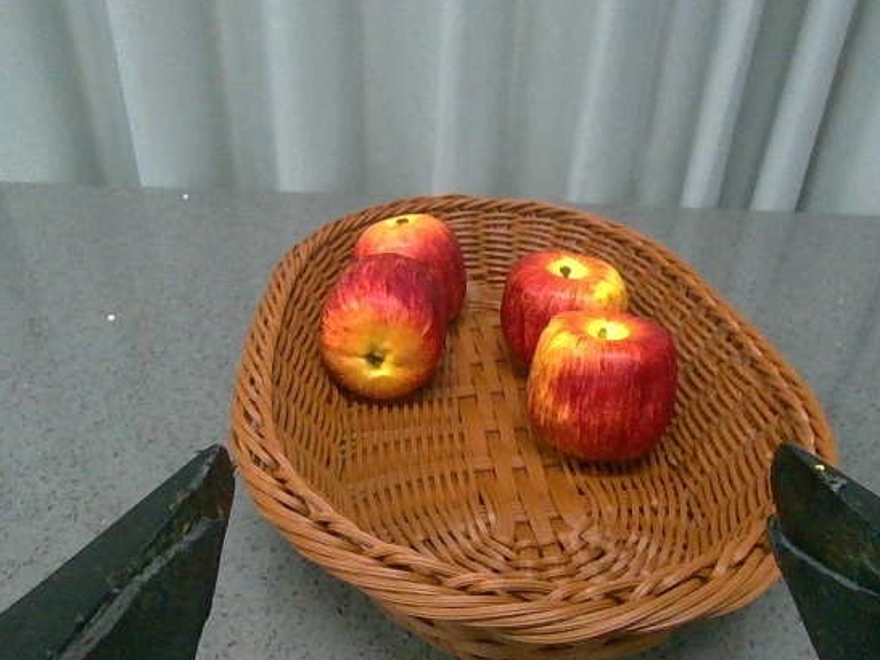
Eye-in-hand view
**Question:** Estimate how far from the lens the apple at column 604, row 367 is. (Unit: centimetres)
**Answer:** The apple at column 604, row 367 sits about 27.1 cm away.

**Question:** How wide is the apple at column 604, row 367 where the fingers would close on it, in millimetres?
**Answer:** I'd say 64 mm.

